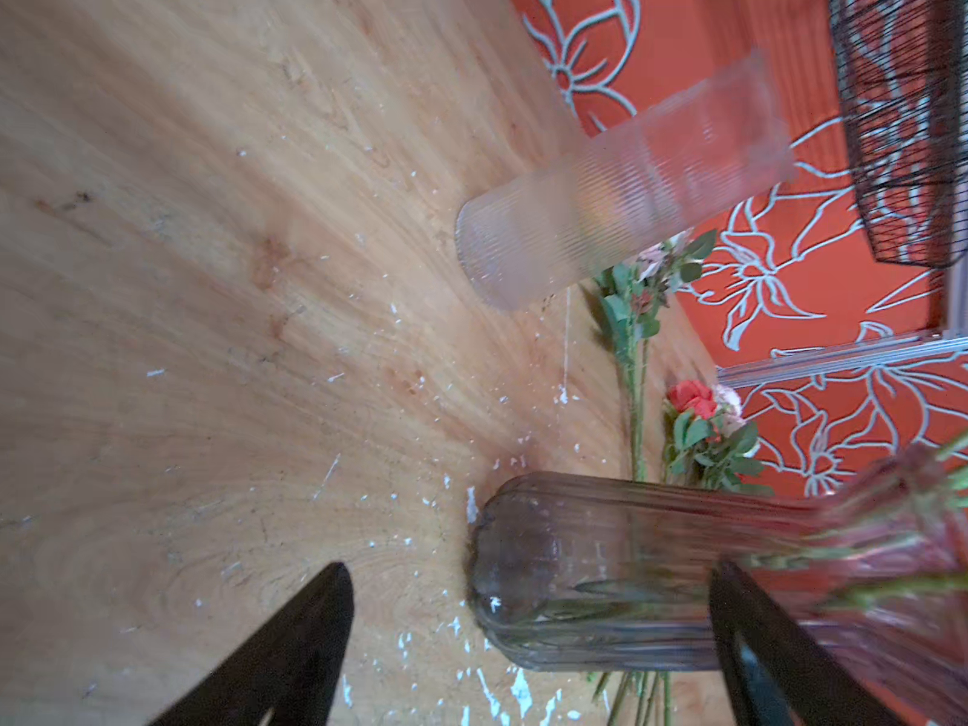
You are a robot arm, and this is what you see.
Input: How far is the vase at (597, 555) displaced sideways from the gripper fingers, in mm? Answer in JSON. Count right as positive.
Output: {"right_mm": 36}
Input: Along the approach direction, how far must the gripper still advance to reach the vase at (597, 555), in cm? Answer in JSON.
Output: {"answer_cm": 7.5}
